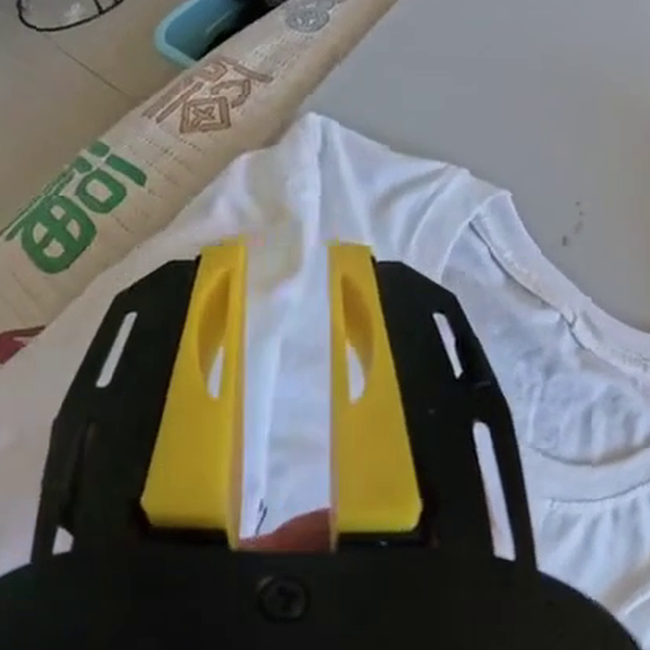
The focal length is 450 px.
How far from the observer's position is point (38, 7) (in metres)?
0.801

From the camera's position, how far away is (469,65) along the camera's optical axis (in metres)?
0.250

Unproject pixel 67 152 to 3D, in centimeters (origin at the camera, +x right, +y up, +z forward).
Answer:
(-48.8, 31.6, 70.5)

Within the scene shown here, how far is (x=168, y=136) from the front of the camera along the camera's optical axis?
23.7 centimetres

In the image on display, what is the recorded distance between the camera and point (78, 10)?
0.797 meters

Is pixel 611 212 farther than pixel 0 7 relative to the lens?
No

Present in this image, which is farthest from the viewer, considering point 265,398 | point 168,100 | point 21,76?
point 21,76

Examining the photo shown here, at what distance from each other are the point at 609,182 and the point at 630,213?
23 millimetres

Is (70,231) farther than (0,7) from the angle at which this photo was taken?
No

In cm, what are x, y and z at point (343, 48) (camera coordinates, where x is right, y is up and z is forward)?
(1.6, 18.8, 26.6)

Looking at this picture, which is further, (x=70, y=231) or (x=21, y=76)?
(x=21, y=76)

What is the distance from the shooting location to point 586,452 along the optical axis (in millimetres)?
189

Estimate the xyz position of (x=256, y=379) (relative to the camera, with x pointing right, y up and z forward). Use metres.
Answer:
(-0.028, -0.022, 0.180)

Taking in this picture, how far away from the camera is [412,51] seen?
0.823 ft

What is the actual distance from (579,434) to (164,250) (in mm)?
210

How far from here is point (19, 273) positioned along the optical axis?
0.673 feet

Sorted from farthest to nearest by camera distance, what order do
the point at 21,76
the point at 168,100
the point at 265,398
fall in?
the point at 21,76
the point at 168,100
the point at 265,398

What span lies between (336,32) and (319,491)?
0.291 meters

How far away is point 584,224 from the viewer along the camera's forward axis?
0.732ft

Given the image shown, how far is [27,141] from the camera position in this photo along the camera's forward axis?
0.707m

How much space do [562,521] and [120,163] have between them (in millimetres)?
297

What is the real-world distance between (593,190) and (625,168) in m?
0.038

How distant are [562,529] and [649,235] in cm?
17.1
